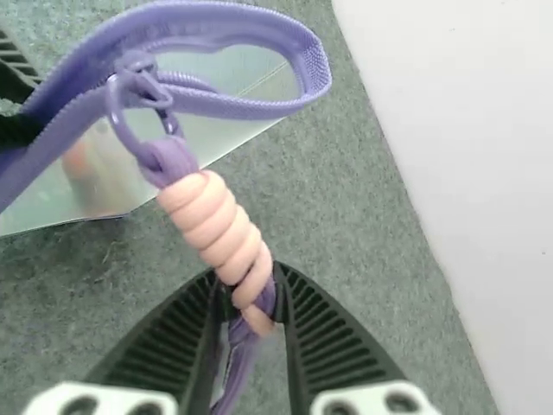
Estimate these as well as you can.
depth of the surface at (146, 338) It's 86 millimeters away.
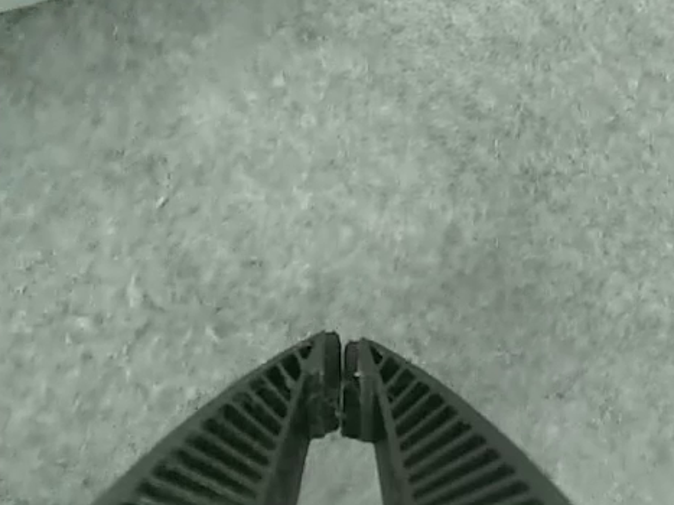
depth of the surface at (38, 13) It's 289 millimeters away.
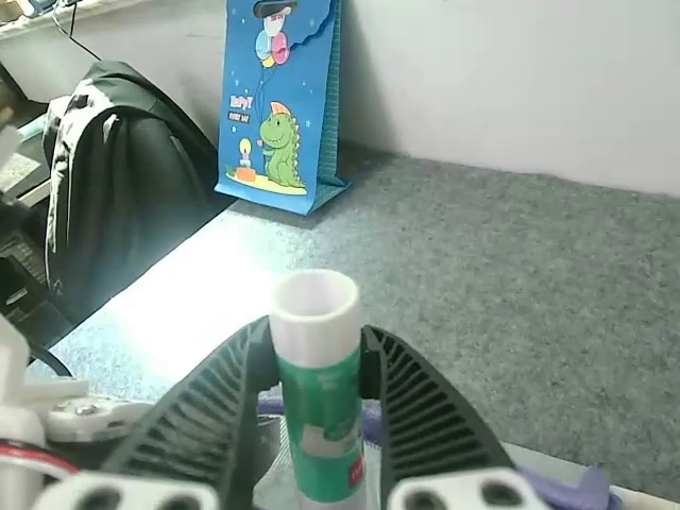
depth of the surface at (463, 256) It's 450 millimeters away.
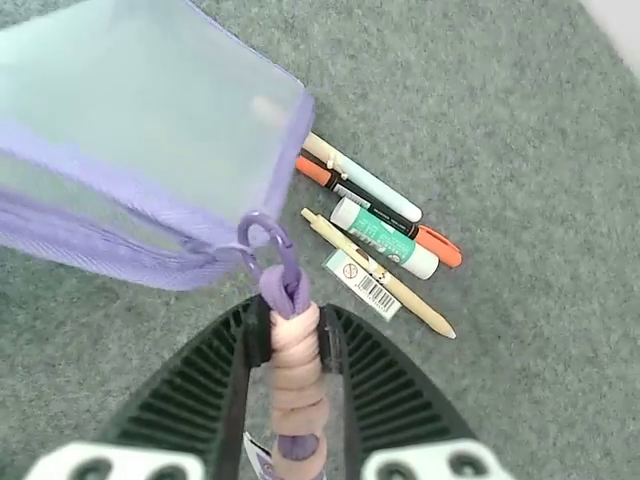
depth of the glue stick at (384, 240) It's 308 millimeters away.
